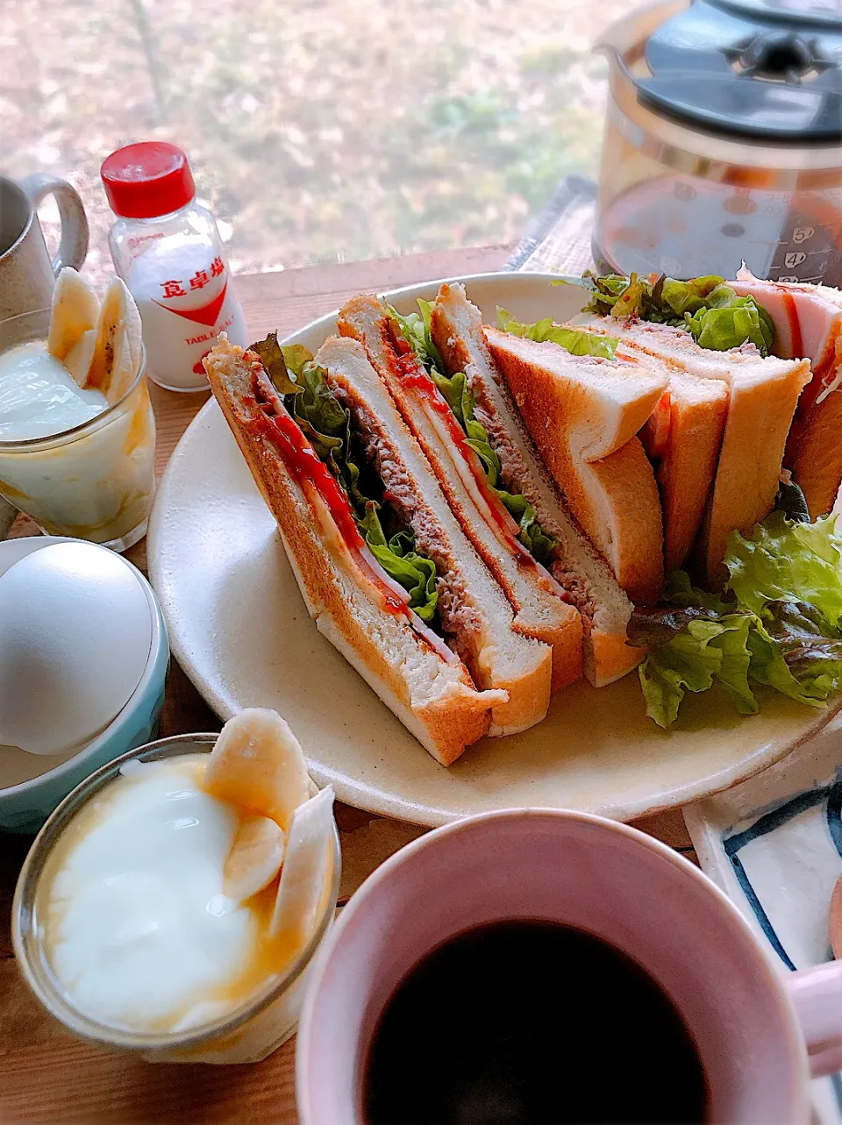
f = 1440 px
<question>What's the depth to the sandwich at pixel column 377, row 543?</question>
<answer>approximately 399 mm</answer>
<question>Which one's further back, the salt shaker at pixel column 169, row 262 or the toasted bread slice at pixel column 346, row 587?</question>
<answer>the salt shaker</answer>
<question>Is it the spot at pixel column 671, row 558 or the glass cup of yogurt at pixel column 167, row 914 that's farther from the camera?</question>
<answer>the spot at pixel column 671, row 558</answer>
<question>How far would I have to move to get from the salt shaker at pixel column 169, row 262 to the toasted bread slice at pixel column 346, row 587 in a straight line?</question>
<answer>approximately 131 mm</answer>
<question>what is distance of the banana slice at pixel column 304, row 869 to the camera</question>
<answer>approximately 289 mm</answer>
